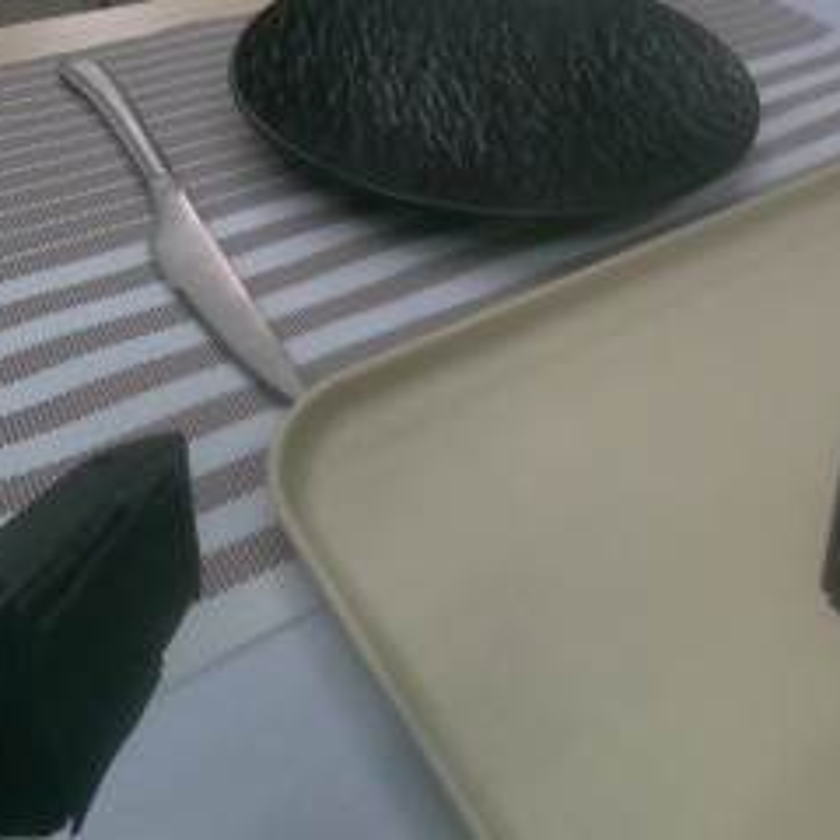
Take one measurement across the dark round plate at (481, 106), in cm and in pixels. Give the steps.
Actual span ~ 19.5 cm
Edge pixels: (243, 108), (757, 108)
Span in the image = 757 - 243 = 514 px
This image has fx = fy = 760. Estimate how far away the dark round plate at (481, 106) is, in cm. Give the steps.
Distance = focal length * actual span / span in the image = 760 * 19.5 / 514 = 28.8 cm
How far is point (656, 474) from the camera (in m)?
0.203
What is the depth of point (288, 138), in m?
0.260
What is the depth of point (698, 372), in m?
0.228
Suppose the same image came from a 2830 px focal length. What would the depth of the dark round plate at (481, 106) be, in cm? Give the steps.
Distance = focal length * actual span / span in the image = 2830 * 19.5 / 514 = 107.4 cm
